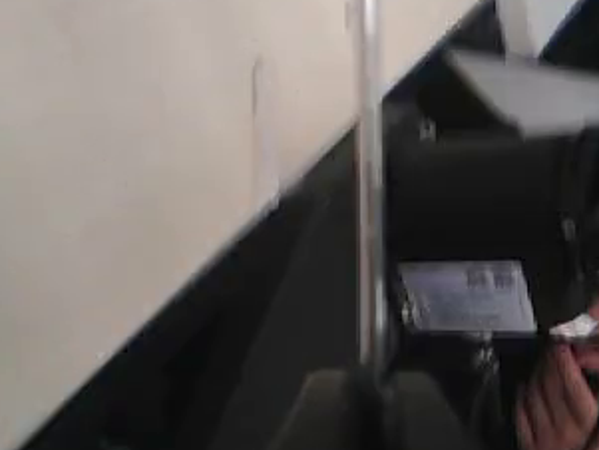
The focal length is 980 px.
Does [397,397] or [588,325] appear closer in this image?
[397,397]

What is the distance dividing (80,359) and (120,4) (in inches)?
4.71

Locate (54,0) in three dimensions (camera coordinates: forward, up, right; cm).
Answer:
(30.8, 7.0, -7.6)

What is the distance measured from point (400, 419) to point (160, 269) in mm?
248

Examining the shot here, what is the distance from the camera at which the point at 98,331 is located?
31.4 cm

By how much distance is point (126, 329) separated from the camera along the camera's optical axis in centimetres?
32.5

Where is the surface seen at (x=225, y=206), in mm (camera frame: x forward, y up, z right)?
(381, 7, -28)

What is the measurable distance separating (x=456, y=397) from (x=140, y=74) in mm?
239

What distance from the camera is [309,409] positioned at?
104mm

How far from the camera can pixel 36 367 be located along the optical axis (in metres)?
0.291

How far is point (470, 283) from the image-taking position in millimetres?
443

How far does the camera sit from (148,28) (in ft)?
1.144

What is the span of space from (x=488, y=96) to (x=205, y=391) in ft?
2.544

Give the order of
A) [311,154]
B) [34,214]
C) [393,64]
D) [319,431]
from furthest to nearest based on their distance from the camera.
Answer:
[393,64], [311,154], [34,214], [319,431]

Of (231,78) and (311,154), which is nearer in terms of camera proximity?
(231,78)

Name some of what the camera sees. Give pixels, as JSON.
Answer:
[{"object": "skewer", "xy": [363, 46]}]

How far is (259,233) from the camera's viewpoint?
41.5cm

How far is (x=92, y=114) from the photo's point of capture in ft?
1.046
